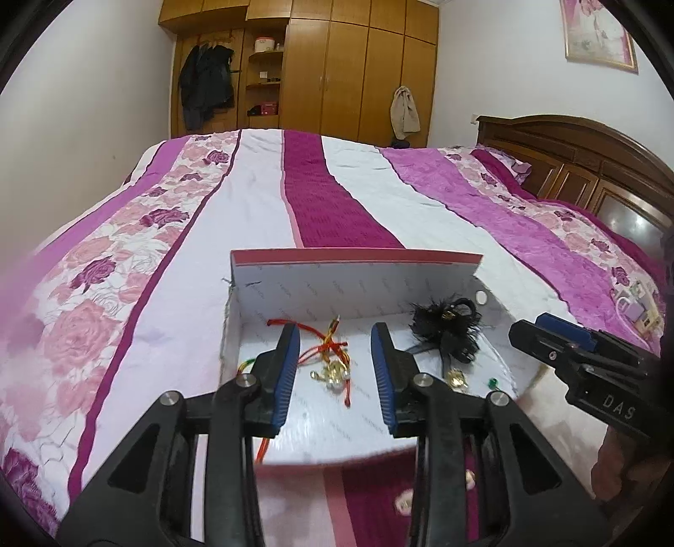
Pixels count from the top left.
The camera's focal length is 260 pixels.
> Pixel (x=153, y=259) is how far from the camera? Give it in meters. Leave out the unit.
0.312
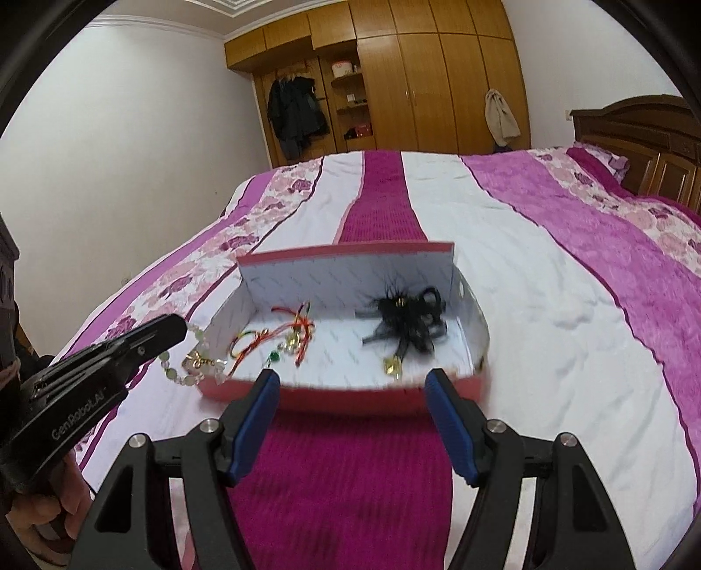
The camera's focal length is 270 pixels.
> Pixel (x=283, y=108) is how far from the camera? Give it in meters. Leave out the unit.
2.410
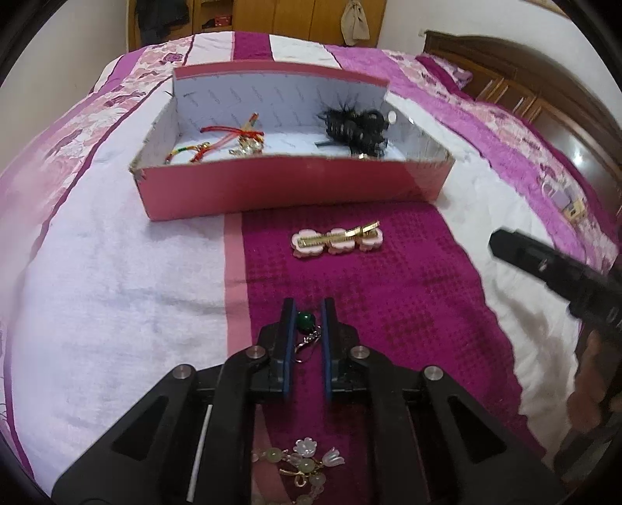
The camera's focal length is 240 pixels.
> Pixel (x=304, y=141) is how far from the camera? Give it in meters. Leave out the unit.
0.248
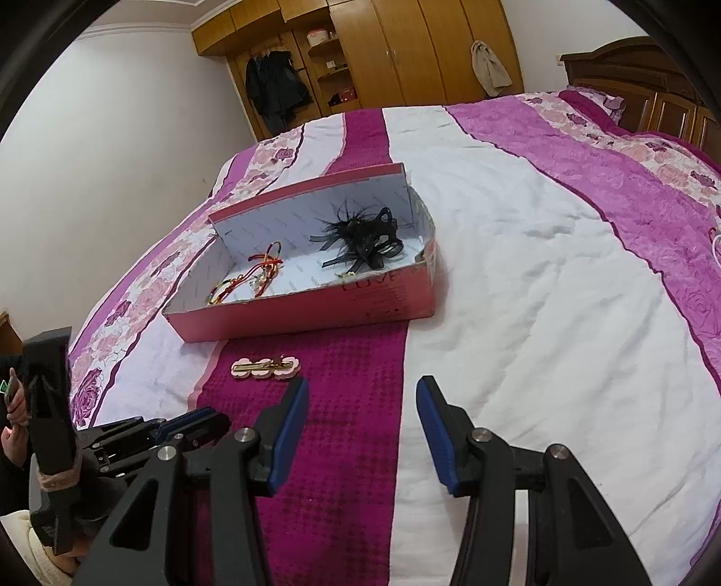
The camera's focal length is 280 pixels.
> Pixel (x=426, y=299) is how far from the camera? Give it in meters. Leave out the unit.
0.202
